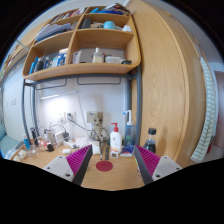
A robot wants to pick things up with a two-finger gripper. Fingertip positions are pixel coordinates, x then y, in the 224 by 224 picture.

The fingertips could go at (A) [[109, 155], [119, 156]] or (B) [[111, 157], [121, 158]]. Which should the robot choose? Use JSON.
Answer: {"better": "A", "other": "slips"}

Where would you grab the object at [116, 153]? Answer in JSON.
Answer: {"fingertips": [[107, 155], [120, 156]]}

